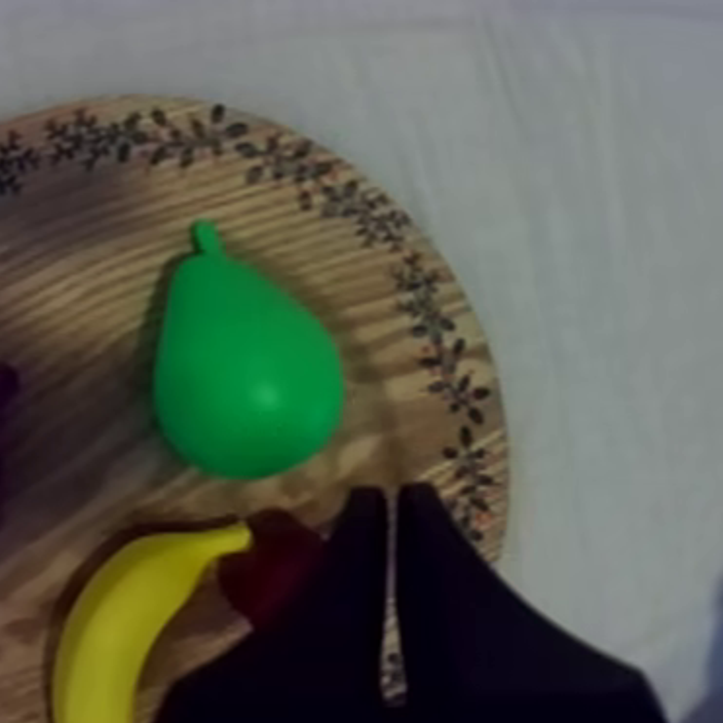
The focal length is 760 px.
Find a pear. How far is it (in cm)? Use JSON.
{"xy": [248, 359], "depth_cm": 25.7}
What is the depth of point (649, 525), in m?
0.408
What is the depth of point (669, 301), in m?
0.407
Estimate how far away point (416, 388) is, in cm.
34.0
